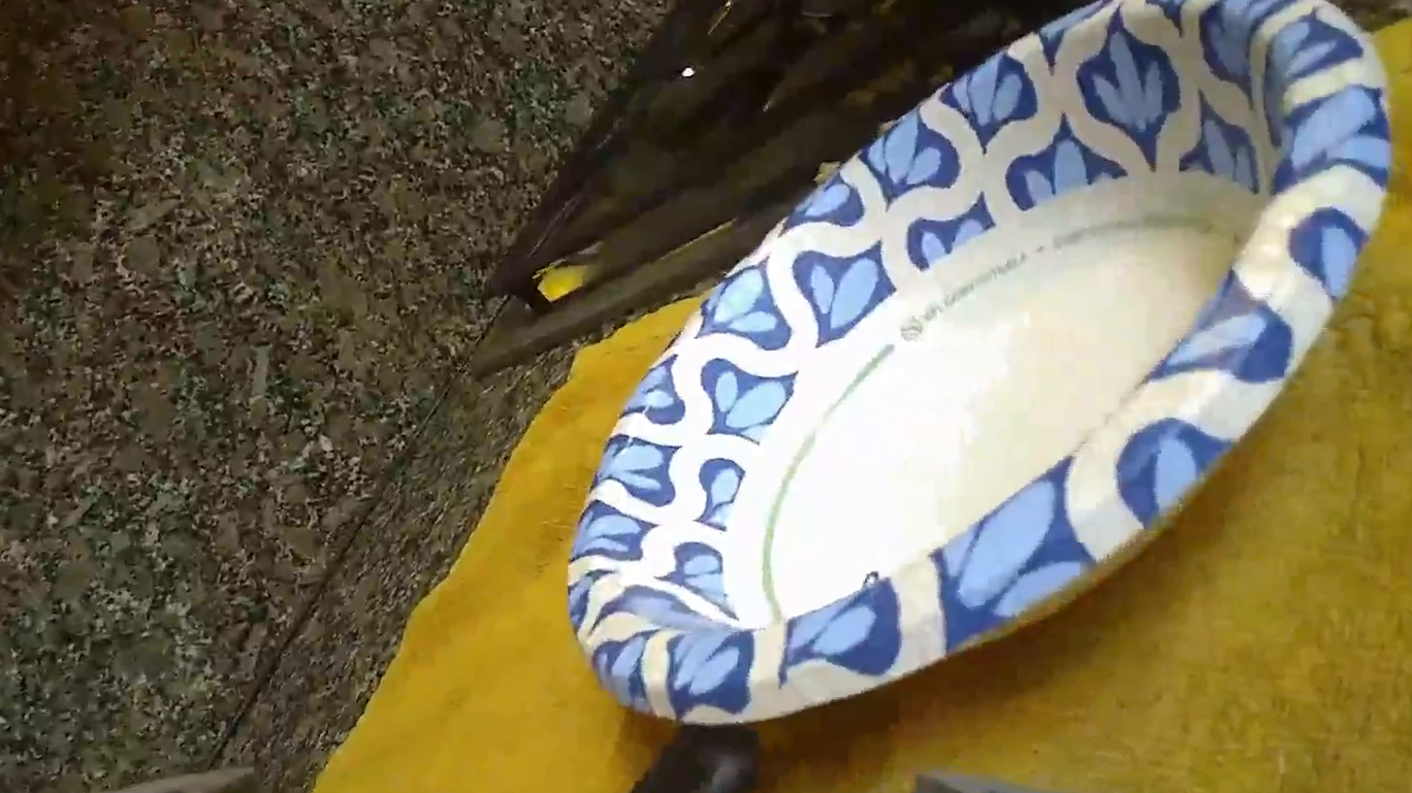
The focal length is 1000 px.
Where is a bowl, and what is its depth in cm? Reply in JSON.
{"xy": [1029, 314], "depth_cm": 22.2}
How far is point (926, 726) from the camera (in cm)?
17.5
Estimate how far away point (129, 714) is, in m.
0.549
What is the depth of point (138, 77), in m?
0.585
